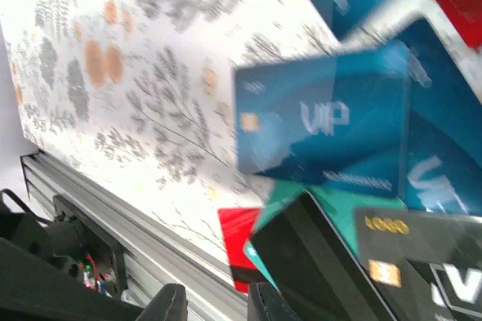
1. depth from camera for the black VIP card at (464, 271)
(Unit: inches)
Roughly 4.5 inches from the viewpoint.
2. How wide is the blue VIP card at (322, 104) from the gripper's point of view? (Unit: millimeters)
Around 52 millimeters, I'd say.
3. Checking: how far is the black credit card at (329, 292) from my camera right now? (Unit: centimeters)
That's 16.0 centimeters.
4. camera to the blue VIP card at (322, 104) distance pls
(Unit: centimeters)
I'd estimate 14.3 centimeters.
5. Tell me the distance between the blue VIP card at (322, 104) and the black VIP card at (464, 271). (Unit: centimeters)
I get 7.7 centimeters.
